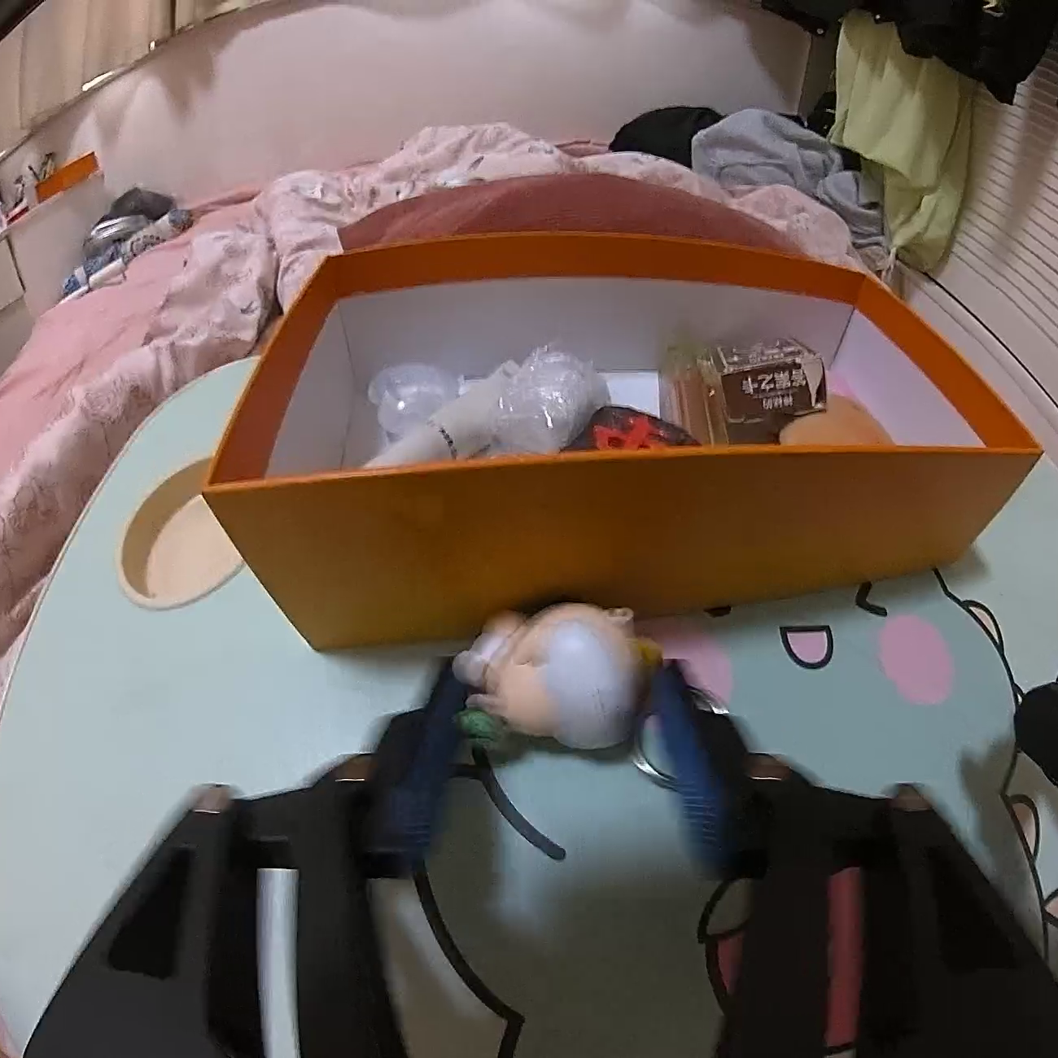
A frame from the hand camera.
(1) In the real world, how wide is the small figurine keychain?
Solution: 0.029 m
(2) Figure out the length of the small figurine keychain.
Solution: 0.042 m
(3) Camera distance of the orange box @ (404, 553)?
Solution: 0.101 m
